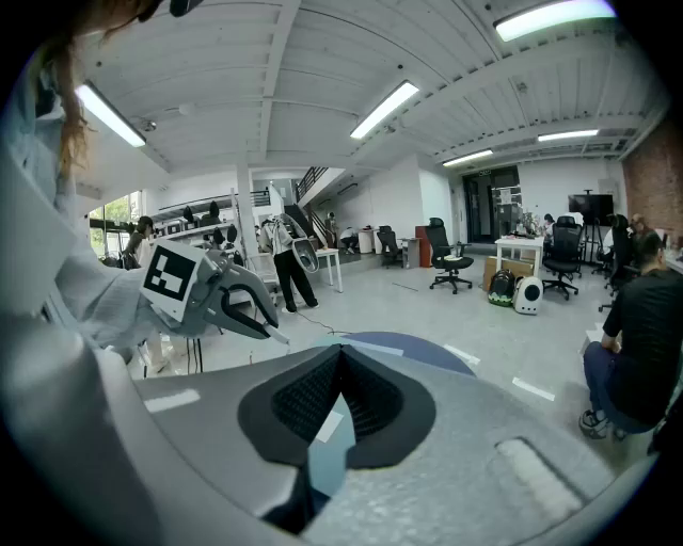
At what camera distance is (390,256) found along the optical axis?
3.853m

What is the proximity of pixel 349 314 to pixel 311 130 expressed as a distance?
9.639 feet

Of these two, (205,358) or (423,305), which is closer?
(205,358)

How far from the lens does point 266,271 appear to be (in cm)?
259.4

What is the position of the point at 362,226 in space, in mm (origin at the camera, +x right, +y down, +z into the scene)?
(671, -1288, 5098)

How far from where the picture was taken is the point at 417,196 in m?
3.406

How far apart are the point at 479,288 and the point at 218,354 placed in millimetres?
3516

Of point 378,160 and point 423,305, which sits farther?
point 378,160

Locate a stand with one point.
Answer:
(592, 241)

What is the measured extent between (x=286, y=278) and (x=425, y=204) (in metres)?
3.408

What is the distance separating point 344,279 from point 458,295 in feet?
7.209

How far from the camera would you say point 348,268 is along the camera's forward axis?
149.09 inches

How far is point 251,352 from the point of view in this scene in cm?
142.5

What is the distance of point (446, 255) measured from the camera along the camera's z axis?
2.256m

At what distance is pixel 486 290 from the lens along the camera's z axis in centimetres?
184.0

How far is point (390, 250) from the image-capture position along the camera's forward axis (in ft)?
12.341

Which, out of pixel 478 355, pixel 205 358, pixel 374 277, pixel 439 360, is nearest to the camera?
pixel 439 360

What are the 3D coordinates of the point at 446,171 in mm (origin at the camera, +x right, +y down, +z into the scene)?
(2913, -2644, 3622)
